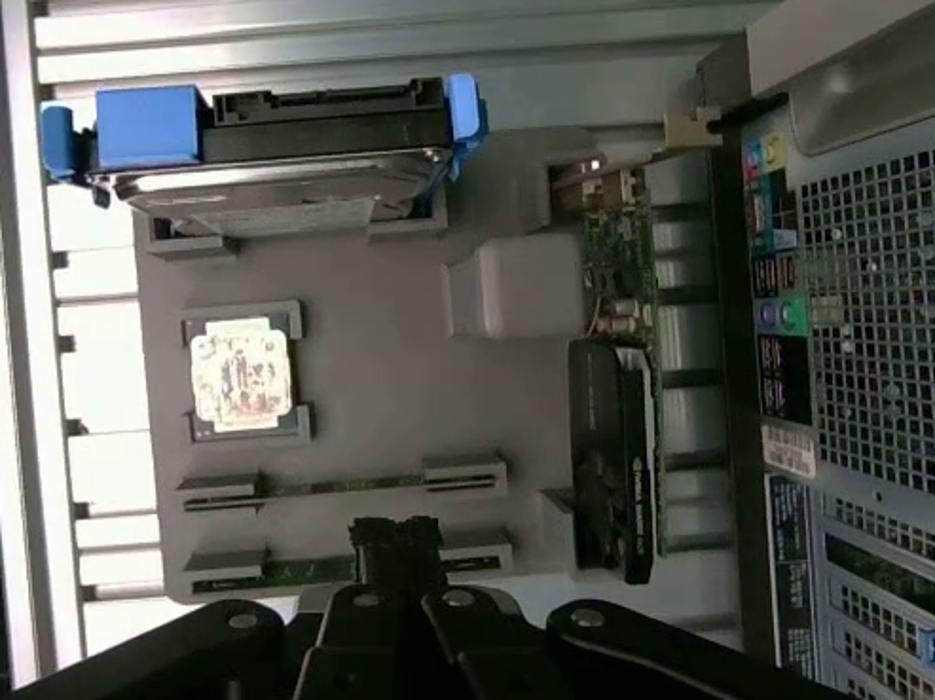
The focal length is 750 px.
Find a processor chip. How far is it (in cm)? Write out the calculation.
Pixel: (241, 355)
Opposite edges: (236, 319), (245, 428)
Size in the image = sqrt((245 - 236)**2 + (428 - 319)**2) = 109 px
Physical size ~ 4.9 cm
Distance = focal length * physical size / size in the image = 750 * 4.9 / 109 = 33.7 cm
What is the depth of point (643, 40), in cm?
35.6
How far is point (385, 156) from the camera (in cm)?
20.0
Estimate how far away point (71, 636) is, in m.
0.353
